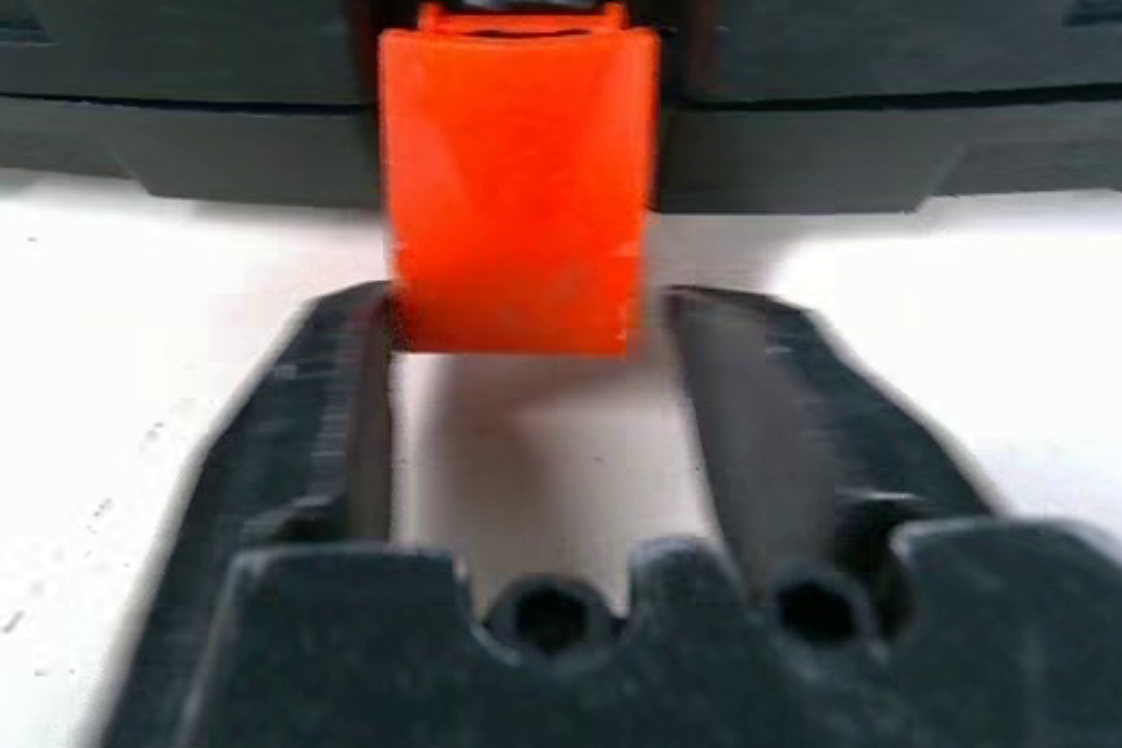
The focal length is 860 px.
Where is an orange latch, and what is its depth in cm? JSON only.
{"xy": [518, 118], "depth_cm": 8.8}
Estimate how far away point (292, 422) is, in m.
0.070
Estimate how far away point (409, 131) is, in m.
0.090
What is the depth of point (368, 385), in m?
0.080
